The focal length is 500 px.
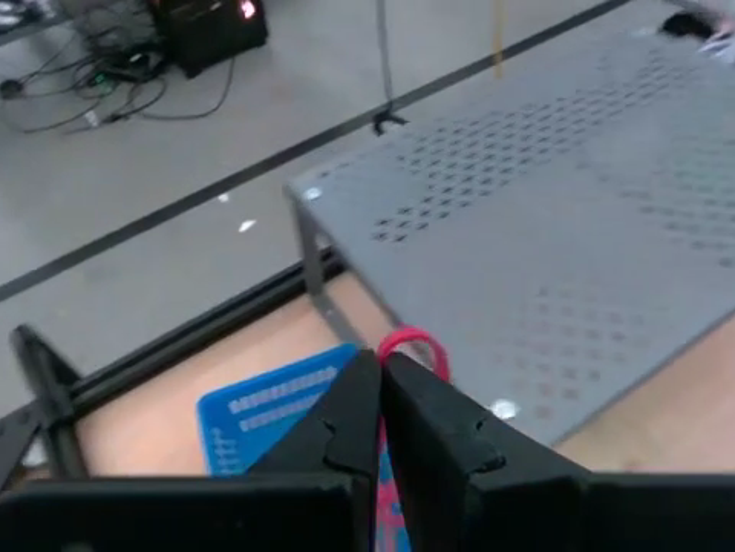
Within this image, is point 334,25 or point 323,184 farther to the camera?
point 334,25

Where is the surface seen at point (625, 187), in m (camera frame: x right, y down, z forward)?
(0.149, -0.051, 0.298)

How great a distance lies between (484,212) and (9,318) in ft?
5.449

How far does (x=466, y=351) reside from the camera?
0.236 m

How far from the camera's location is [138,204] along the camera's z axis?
171.9 centimetres

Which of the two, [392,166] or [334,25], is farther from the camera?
[334,25]

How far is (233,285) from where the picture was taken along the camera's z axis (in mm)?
1486

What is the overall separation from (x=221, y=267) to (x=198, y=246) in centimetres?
13.2

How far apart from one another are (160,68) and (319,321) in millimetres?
2272

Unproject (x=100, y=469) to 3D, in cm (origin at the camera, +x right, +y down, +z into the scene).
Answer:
(-19.3, 14.0, 34.2)

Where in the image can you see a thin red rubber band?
[411, 353]

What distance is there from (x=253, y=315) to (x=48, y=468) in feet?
0.599

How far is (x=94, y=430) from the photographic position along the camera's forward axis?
1.178ft

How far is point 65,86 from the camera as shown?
2.225 m

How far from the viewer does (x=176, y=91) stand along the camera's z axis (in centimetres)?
214.5

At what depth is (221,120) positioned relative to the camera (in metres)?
1.993

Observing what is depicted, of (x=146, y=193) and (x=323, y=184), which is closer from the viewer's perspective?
(x=323, y=184)

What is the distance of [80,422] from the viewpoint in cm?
36.3
